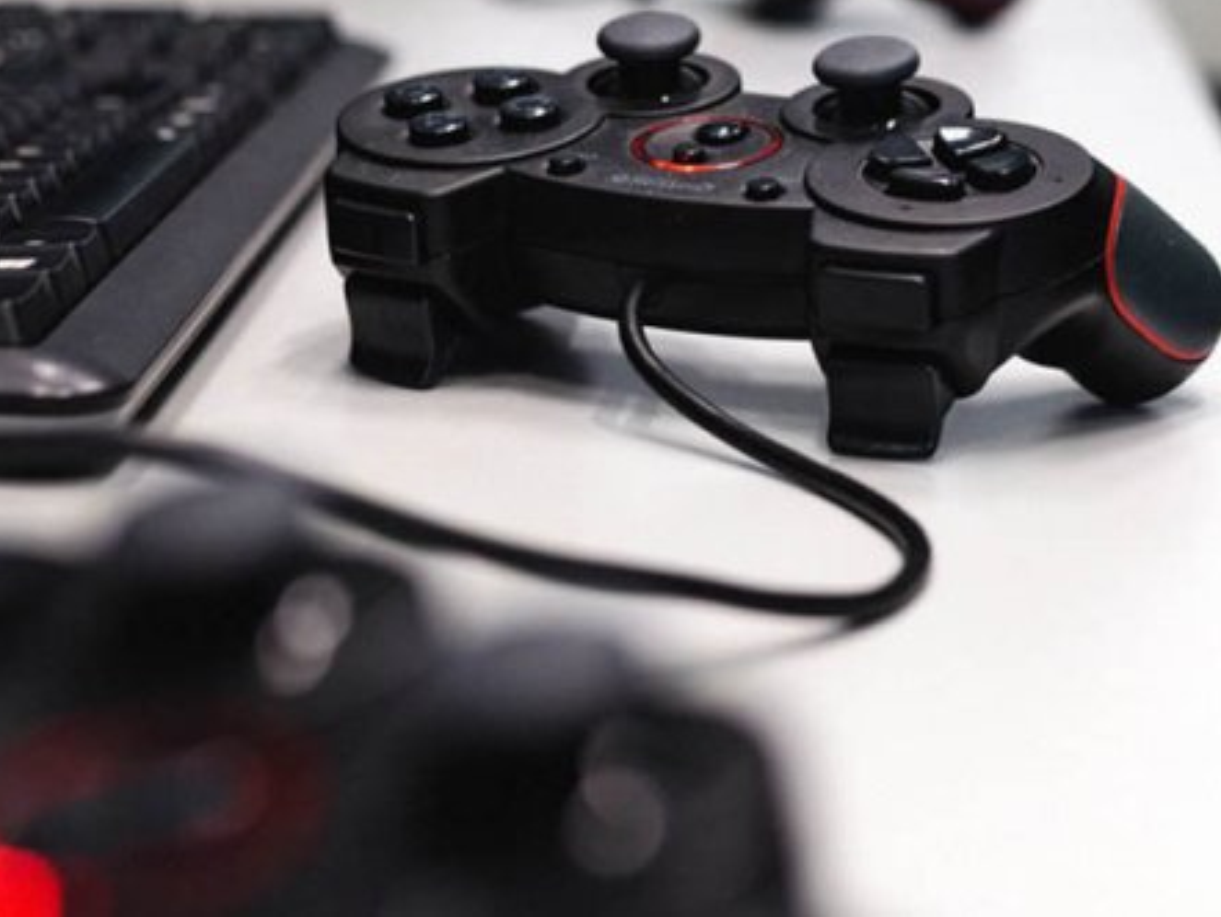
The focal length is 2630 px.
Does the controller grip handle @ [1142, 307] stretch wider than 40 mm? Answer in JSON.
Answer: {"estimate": false}
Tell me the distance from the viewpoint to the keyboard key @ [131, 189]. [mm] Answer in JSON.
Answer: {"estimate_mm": 450}
